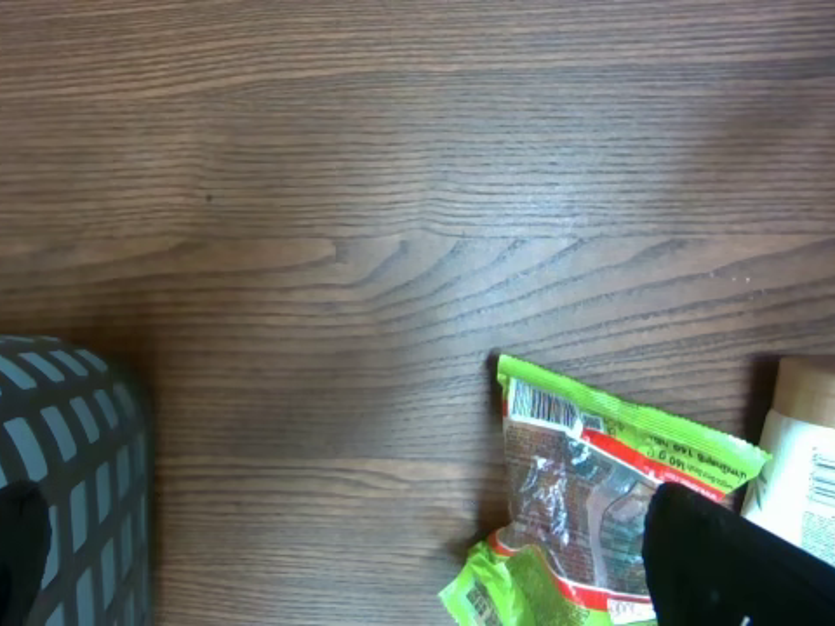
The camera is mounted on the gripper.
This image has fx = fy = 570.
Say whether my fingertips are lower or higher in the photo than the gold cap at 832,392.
lower
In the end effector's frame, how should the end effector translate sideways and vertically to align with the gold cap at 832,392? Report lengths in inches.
9.1 right; 3.0 down
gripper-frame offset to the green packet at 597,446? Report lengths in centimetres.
12.6 right; 10.5 down; 14.7 forward
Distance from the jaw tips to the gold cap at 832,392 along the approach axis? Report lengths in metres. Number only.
0.149
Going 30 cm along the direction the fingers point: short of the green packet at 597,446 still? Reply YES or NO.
NO
